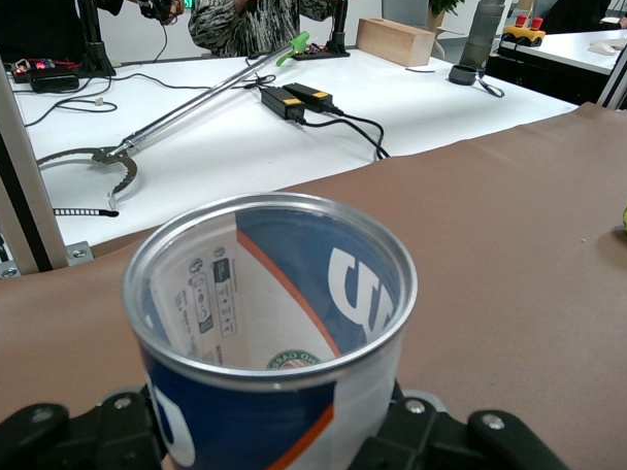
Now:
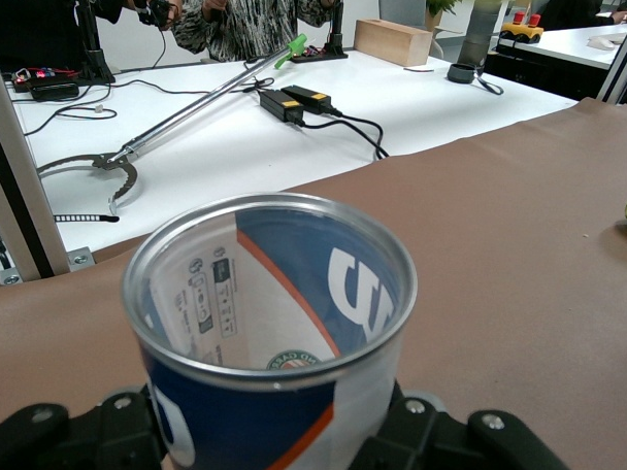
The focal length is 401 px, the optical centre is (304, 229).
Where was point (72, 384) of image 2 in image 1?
[69, 379]
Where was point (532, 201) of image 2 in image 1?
[531, 205]
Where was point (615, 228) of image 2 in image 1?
[613, 233]
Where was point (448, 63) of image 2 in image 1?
[449, 64]
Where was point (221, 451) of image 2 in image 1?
moved
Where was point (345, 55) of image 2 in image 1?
[347, 53]
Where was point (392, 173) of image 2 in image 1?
[392, 173]
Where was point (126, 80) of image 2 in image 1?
[127, 74]
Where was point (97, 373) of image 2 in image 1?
[94, 368]
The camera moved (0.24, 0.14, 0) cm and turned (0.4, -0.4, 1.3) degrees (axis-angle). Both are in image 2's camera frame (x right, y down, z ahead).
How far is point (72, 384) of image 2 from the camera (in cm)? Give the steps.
Match in image 1: (69, 379)
Lens distortion: small
Without the rotation = (69, 379) rotated by (-0.4, 0.4, -1.3) degrees = (76, 387)
Shift in x = 76 - 72 = 4 px, too small to triangulate
Depth ≈ 28.4 cm
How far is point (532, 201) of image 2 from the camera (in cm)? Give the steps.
Match in image 1: (531, 205)
Lens distortion: small
Without the rotation = (531, 205) rotated by (-0.4, 0.4, -1.3) degrees = (534, 203)
Shift in x = 534 - 532 = 2 px, too small to triangulate
Depth ≈ 55.2 cm
